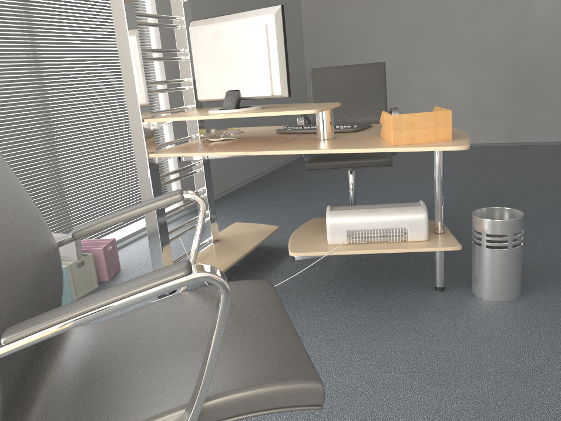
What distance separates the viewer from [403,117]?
1.97 m

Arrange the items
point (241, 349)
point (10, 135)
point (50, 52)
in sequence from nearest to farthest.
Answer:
point (241, 349)
point (10, 135)
point (50, 52)

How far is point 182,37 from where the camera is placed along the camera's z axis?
269 centimetres

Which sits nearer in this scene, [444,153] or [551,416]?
[551,416]

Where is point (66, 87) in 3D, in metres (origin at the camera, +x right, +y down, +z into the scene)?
(-1.29, -0.74, 3.15)

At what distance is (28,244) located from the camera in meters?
1.03

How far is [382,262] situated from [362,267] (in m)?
0.13

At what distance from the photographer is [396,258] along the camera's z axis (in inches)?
113

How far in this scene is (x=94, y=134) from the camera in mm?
3372

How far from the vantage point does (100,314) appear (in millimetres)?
720

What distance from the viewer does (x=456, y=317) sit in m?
2.15

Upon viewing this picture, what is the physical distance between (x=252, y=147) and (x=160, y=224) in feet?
1.99

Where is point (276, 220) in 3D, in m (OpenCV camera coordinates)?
(-0.03, 0.08, 3.80)

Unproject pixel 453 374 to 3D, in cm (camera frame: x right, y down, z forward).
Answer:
(59, 56, 177)

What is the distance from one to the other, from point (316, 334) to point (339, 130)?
3.22ft

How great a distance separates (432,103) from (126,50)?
4.68m

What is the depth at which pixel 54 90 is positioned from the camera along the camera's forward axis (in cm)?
306

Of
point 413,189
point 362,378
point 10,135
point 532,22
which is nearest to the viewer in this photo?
point 362,378

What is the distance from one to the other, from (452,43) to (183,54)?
4.22 meters

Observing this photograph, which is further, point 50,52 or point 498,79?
point 498,79

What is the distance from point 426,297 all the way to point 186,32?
177cm

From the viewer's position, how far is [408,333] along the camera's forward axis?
2063 millimetres

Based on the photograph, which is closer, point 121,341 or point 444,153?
point 121,341
